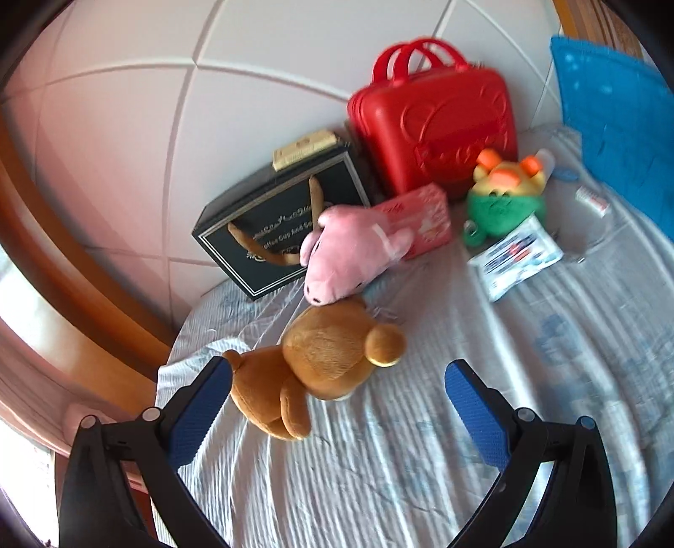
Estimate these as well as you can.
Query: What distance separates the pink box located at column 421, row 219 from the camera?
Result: Maybe 32.9cm.
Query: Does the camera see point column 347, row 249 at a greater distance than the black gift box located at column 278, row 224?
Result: no
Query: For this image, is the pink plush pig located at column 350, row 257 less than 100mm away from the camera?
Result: no
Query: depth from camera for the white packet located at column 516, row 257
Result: Depth: 24.2cm.
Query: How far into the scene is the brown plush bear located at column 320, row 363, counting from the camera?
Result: The brown plush bear located at column 320, row 363 sits about 22.6cm away.
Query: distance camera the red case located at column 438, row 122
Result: About 30.2cm.
